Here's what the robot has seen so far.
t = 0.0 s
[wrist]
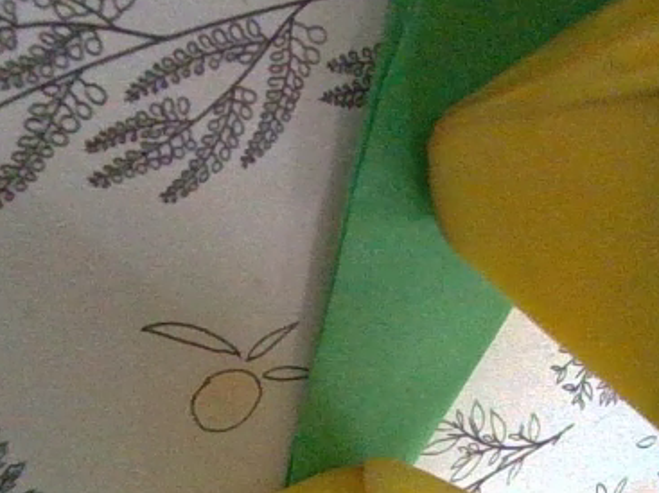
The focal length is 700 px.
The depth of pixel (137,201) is 73 mm.
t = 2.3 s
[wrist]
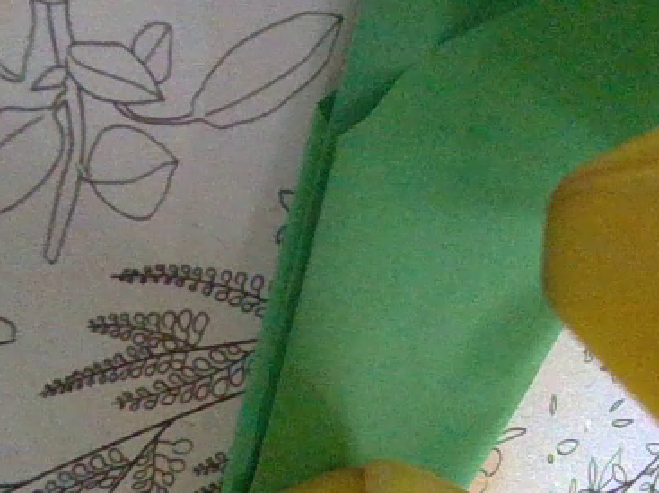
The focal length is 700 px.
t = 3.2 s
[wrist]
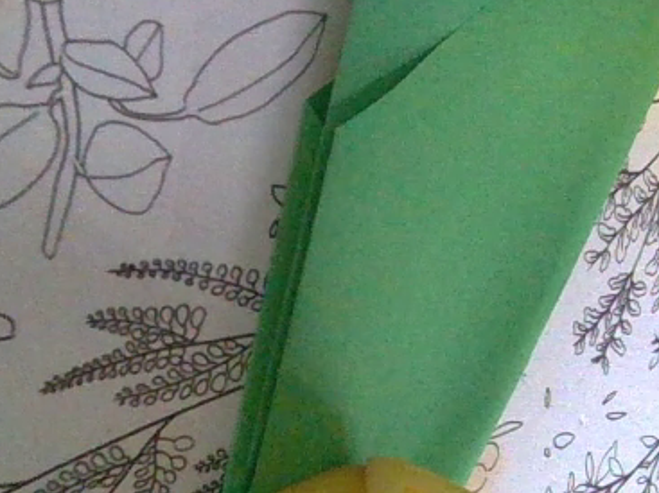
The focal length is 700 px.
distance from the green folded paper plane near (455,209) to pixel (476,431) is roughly 35 mm
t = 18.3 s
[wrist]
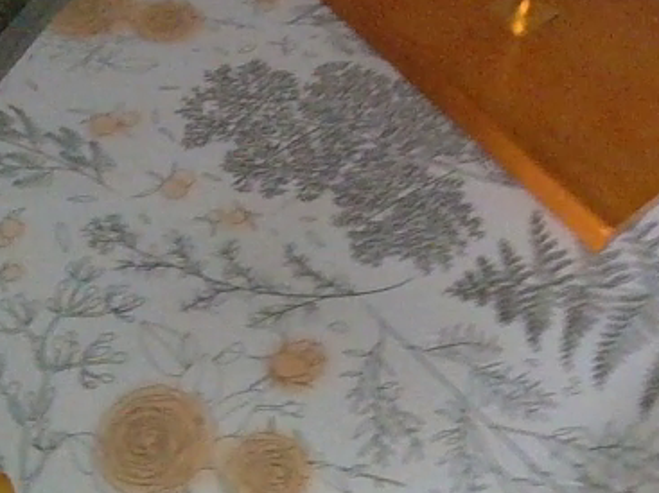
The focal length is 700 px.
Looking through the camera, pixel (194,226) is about 285 mm away.
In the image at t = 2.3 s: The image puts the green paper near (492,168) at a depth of 92 mm.
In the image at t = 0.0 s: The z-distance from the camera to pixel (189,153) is 74 mm.
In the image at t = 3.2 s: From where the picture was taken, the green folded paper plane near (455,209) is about 91 mm away.
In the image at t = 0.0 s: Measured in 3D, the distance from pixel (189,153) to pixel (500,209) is 33 mm.
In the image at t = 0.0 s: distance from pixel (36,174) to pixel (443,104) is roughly 46 mm
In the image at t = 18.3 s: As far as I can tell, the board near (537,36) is 312 mm from the camera.
